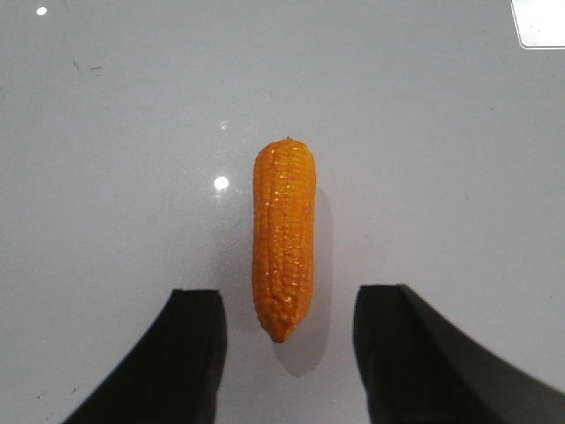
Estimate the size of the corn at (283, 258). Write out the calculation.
Actual size: about 13.3 cm
Opposite edges: (283, 341), (285, 140)
Size in the image = sqrt((285 - 283)^2 + (341 - 140)^2) = 201 px
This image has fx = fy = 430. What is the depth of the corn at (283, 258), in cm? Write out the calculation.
Depth = focal length * actual size / size in the image = 430 * 13.3 / 201 = 28.5 cm
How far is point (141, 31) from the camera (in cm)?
42.6
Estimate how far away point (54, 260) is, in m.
0.320
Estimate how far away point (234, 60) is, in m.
0.399
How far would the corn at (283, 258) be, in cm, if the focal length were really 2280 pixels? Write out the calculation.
Depth = focal length * actual size / size in the image = 2280 * 13.3 / 201 = 150.9 cm
